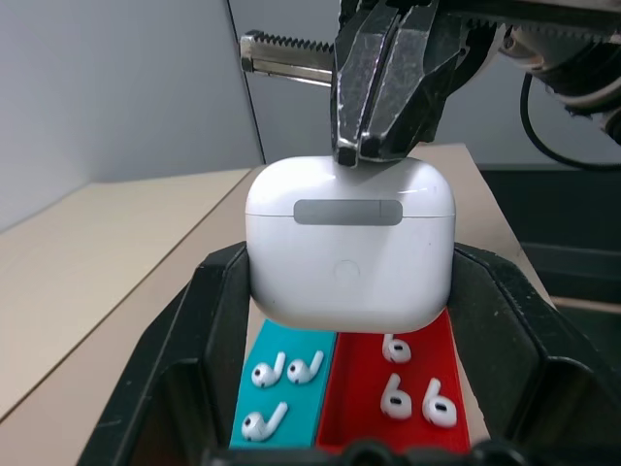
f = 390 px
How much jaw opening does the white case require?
50 millimetres

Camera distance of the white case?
90 millimetres

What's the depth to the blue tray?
219 millimetres

